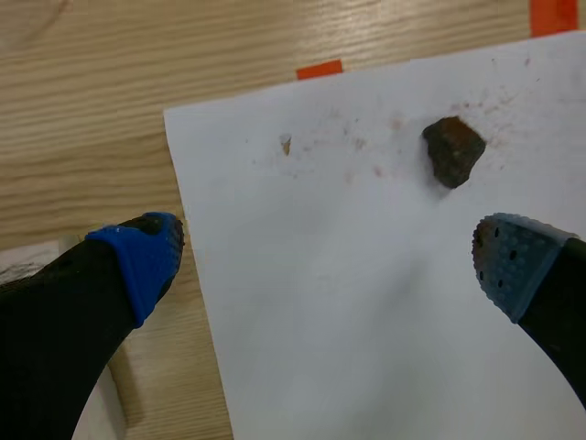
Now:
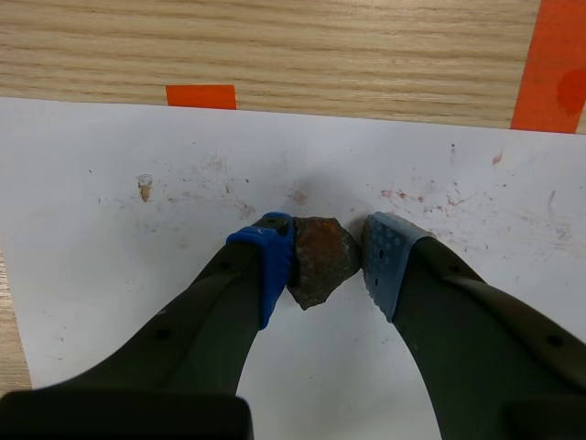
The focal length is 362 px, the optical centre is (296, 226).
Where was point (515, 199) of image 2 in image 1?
[552, 88]
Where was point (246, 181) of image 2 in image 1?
[357, 121]
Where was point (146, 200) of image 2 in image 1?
[287, 153]
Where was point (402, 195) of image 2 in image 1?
[469, 106]
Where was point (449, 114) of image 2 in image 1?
[485, 41]
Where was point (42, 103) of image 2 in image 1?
[211, 100]
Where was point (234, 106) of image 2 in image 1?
[340, 72]
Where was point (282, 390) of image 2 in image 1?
[415, 295]
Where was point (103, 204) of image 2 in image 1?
[258, 164]
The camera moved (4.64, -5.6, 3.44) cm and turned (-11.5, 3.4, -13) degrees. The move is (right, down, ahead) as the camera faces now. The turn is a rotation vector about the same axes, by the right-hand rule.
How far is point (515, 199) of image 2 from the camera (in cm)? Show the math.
Match in image 1: (552, 88)
Lens distortion: small
Without the rotation = (552, 88) rotated by (11.5, -3.4, 13) degrees = (574, 70)
Shift in y = 70 - 199 = -129 px
Pixels from centre = 70 - 226 = -156 px
Depth = (focal length * move down - pixels from centre * move ahead) / shift = (362 * (-5.6) - (-156) * 3.44) / (-129) = (-2027.2 - (-536.64)) / (-129) = -1490.56 / (-129) = 11.6 cm
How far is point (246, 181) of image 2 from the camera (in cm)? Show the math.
Match in image 1: (357, 121)
Lens distortion: small
Without the rotation = (357, 121) rotated by (11.5, -3.4, 13) degrees = (371, 54)
Shift in y = 54 - 181 = -127 px
Pixels from centre = 54 - 226 = -172 px
Depth = (focal length * move down - pixels from centre * move ahead) / shift = (362 * (-5.6) - (-172) * 3.44) / (-127) = (-2027.2 - (-591.68)) / (-127) = -1435.52 / (-127) = 11.3 cm
